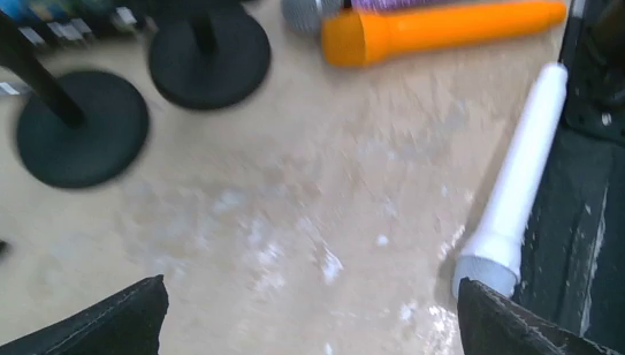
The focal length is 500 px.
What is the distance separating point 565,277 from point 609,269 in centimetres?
3.8

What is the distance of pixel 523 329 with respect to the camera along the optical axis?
3.81 inches

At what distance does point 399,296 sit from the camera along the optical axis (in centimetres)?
38.9

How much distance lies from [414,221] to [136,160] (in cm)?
23.8

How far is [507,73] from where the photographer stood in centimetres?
46.6

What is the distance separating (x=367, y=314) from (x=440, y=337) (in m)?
0.060

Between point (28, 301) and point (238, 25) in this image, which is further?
point (238, 25)

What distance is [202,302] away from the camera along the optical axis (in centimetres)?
38.4

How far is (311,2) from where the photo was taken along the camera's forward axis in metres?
0.433

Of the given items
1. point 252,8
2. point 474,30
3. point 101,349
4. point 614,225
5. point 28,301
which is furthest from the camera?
point 252,8

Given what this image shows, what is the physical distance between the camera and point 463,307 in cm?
13.6

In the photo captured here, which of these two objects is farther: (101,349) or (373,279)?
(373,279)

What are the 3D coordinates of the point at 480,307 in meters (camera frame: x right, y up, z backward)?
(0.043, -0.033, -0.121)

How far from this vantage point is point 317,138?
1.430 ft

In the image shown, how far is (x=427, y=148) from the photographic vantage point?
0.436 meters

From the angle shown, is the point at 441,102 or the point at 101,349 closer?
the point at 101,349

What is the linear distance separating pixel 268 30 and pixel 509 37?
23.3cm

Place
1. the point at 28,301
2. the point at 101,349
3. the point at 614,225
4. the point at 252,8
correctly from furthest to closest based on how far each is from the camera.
the point at 252,8 → the point at 614,225 → the point at 28,301 → the point at 101,349

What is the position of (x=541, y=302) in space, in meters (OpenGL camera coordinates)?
(0.186, -0.101, -0.385)

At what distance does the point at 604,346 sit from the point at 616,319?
0.080 ft

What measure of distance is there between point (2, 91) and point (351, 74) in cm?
30.2

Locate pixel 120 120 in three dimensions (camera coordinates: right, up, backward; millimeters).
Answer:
(-159, 47, -421)

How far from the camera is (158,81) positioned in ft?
1.435
